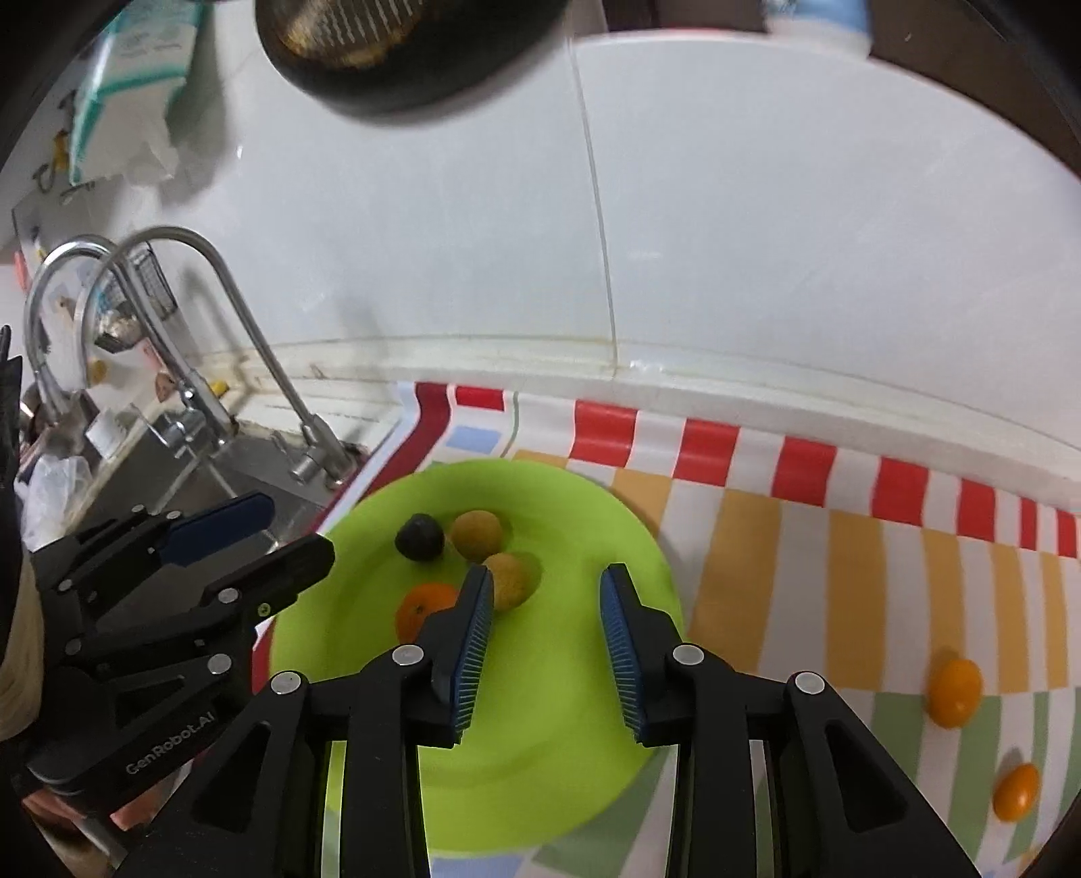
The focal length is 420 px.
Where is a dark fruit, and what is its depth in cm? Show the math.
Position in the image: (418, 541)
Edge pixels: (405, 524), (438, 557)
Span in pixels = sqrt((438 - 405)^2 + (557 - 524)^2) = 47 px
True span ≈ 2.5 cm
Depth = focal length * true span / span in pixels = 420 * 2.5 / 47 = 22.3 cm
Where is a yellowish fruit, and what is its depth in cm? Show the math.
Position in the image: (512, 580)
Edge pixels: (506, 552), (517, 606)
Span in pixels = sqrt((517 - 506)^2 + (606 - 552)^2) = 55 px
True span ≈ 2.7 cm
Depth = focal length * true span / span in pixels = 420 * 2.7 / 55 = 20.6 cm
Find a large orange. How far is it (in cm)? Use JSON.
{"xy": [425, 598], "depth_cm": 17.7}
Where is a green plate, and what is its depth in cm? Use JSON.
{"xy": [546, 754], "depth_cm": 14.4}
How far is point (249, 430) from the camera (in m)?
0.42
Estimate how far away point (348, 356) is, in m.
0.35
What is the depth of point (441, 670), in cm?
7.2
